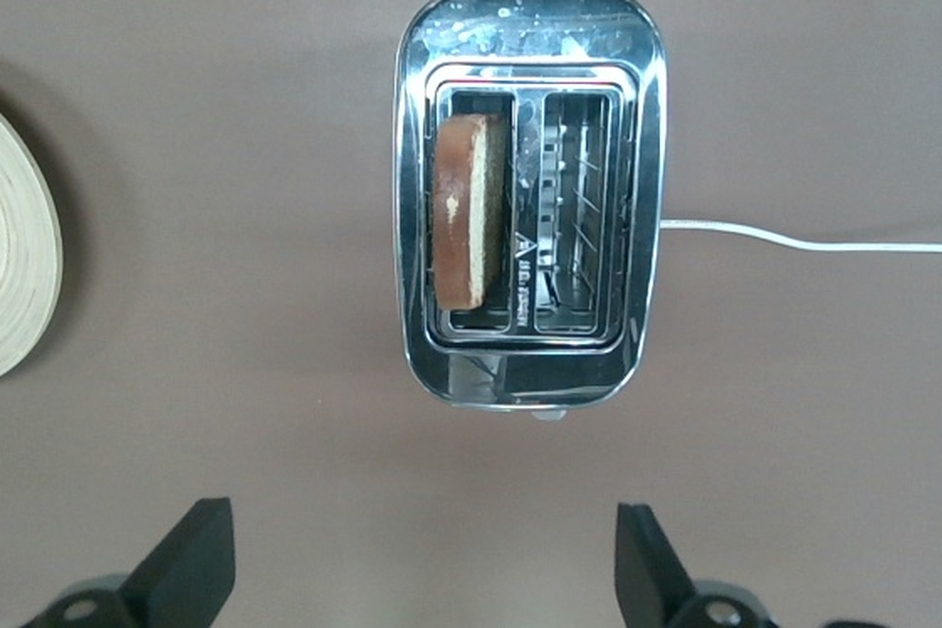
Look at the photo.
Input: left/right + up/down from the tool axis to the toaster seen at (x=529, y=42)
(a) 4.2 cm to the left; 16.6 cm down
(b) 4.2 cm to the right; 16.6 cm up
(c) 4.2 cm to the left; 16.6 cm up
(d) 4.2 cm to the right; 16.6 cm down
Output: b
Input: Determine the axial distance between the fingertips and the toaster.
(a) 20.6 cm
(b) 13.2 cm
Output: a
